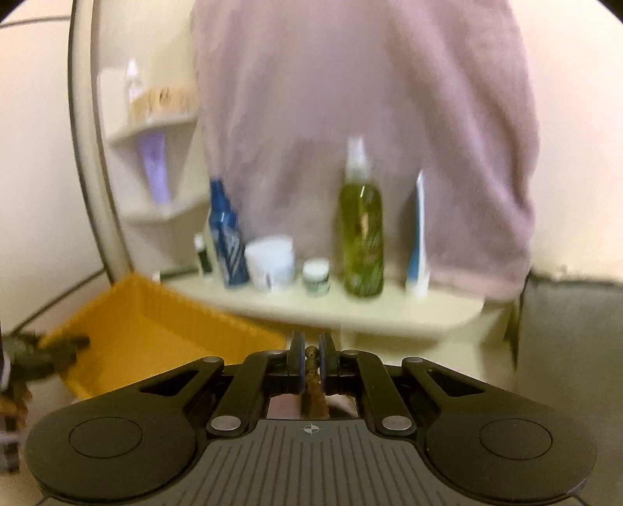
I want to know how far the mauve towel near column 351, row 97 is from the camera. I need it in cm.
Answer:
roughly 27.9 centimetres
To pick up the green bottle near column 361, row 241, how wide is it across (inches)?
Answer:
roughly 1.9 inches
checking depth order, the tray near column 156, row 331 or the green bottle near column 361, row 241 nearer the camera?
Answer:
the green bottle
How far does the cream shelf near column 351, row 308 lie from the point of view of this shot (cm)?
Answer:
roughly 33.0 centimetres
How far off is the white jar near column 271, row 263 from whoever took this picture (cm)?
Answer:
roughly 35.7 centimetres
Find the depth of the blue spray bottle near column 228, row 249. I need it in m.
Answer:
roughly 0.384 metres
